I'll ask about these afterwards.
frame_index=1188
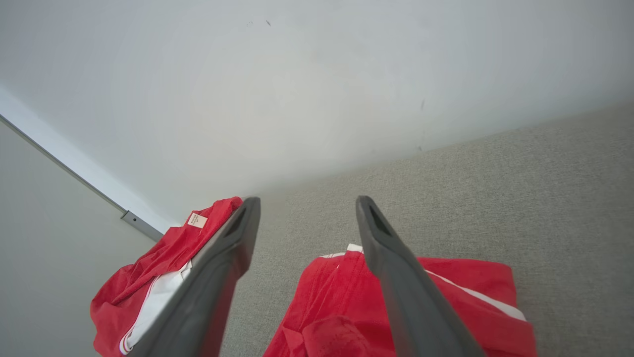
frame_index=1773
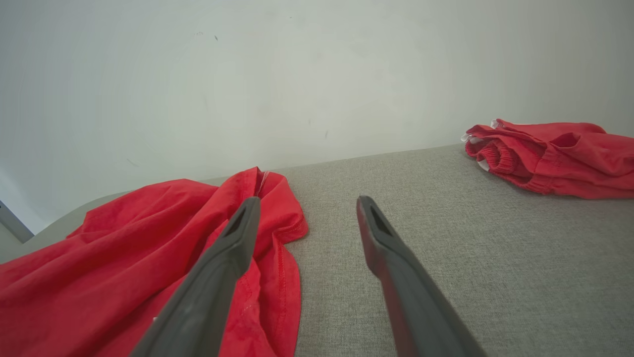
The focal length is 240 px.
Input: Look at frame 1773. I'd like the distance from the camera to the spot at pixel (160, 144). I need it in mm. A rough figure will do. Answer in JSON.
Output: {"answer_mm": 614}
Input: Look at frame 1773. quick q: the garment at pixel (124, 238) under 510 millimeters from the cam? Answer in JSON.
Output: {"answer": true}
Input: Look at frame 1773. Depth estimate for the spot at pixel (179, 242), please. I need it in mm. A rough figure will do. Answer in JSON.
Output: {"answer_mm": 213}
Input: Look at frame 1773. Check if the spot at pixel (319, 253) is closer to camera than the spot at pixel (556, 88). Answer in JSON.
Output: {"answer": true}
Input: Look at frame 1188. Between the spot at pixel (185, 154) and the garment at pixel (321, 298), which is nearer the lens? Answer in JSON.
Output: {"answer": "garment at pixel (321, 298)"}
